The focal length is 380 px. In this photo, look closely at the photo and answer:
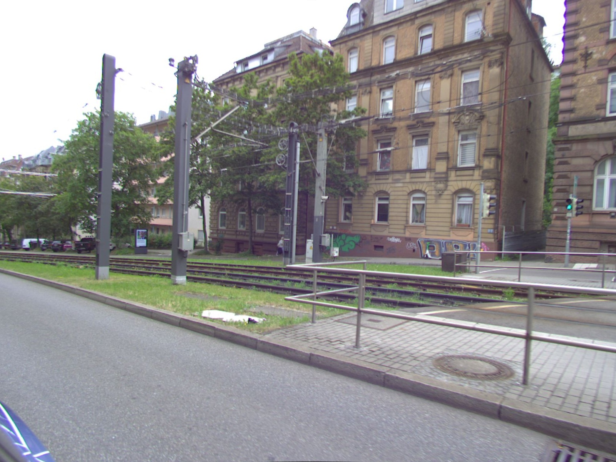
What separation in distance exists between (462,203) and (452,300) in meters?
15.9

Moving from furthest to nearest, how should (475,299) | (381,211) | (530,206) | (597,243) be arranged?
(530,206)
(381,211)
(597,243)
(475,299)

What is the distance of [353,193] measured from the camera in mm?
24925

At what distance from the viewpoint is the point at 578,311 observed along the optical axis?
690 cm

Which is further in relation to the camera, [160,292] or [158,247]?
[158,247]

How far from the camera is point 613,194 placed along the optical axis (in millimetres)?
18631

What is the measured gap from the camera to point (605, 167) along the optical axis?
1888 cm

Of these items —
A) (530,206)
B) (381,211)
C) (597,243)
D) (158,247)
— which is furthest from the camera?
(158,247)

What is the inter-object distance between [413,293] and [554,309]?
10.0 ft

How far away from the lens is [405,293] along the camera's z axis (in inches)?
375

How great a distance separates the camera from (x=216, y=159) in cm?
2740

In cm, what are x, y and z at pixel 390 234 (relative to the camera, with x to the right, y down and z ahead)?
(563, 24, 2604)

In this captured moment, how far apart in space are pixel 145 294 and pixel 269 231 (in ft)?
80.5

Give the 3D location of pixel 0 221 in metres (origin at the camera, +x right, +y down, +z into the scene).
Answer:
(-53.58, -1.67, 67.87)

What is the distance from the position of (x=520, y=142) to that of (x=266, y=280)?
71.0 feet

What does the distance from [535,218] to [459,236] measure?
11.8 meters

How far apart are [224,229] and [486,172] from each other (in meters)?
25.0

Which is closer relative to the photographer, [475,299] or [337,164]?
[475,299]

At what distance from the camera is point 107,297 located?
8.97 m

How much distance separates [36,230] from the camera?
5702 cm

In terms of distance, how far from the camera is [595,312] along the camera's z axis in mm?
6853

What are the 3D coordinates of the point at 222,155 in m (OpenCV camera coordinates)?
(-5.84, -5.03, 26.46)
